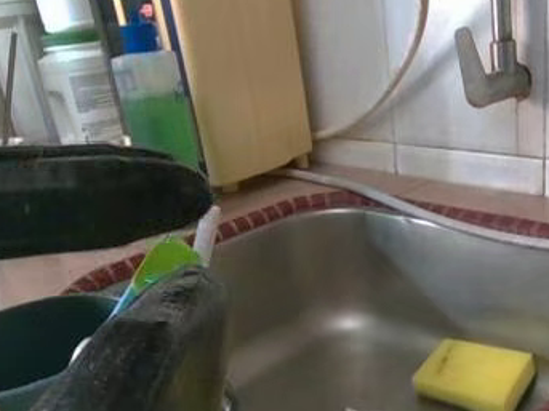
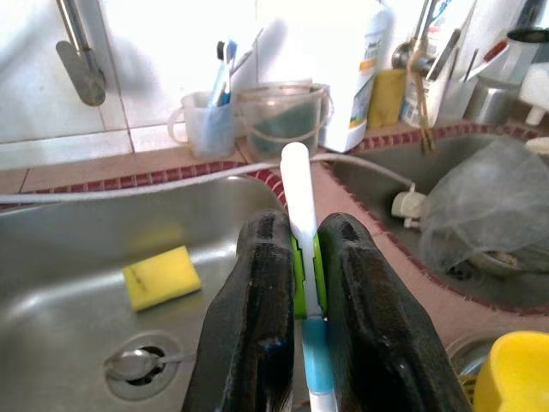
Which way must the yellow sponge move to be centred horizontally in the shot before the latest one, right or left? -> left
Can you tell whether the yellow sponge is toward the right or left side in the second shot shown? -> left
